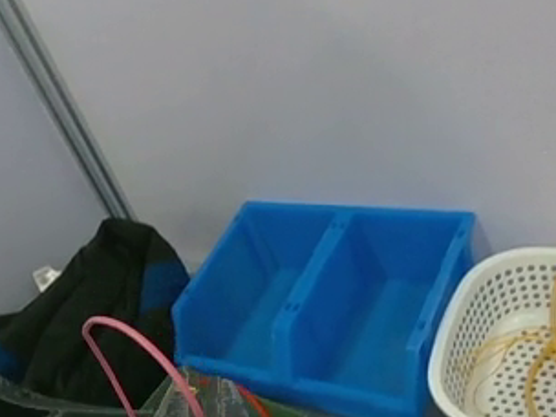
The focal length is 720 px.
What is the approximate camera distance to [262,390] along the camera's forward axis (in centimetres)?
80.1

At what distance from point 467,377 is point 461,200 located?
19.7 centimetres

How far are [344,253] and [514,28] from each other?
315 millimetres

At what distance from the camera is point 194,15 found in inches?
31.93

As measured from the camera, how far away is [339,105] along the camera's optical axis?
0.806m

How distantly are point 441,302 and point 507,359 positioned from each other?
109mm

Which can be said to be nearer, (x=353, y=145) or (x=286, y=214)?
(x=353, y=145)

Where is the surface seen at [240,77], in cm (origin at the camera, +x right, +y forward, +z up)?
(-4.4, 83.9, 14.7)

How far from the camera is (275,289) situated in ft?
3.223

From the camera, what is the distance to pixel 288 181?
91.8cm

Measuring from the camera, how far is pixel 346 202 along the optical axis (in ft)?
2.937

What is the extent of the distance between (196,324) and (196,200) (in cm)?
21.6

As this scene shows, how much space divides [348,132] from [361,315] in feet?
0.746

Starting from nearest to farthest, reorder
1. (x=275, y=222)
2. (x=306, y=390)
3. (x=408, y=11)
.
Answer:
1. (x=408, y=11)
2. (x=306, y=390)
3. (x=275, y=222)

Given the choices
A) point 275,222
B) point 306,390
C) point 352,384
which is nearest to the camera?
point 306,390

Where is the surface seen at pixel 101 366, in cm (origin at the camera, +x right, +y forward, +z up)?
(-20.0, 78.4, -17.9)

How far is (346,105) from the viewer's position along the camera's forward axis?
2.628 feet

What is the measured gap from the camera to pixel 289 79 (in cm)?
81.2

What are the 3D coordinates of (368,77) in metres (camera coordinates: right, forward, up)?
(0.091, 0.768, 0.132)

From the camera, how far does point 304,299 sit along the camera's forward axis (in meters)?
0.790

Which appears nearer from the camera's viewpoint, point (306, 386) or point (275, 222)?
point (306, 386)

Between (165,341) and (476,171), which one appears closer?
(476,171)

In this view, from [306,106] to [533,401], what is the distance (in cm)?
39.5
